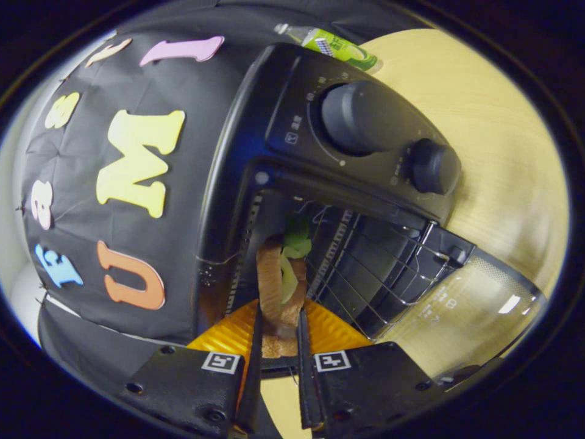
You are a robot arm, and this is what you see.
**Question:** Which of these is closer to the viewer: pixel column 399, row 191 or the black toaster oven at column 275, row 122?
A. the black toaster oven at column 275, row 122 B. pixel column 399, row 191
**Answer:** A. the black toaster oven at column 275, row 122

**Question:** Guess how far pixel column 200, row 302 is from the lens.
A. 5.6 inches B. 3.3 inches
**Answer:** B. 3.3 inches

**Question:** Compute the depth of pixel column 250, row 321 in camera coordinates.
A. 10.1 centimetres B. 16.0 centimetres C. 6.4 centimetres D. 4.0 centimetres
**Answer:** A. 10.1 centimetres

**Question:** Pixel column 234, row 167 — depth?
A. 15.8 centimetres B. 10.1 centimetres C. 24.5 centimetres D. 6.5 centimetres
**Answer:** D. 6.5 centimetres

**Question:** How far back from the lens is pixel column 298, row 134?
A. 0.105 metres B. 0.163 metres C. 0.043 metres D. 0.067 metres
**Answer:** D. 0.067 metres

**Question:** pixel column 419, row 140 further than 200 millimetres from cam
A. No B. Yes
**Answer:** A. No

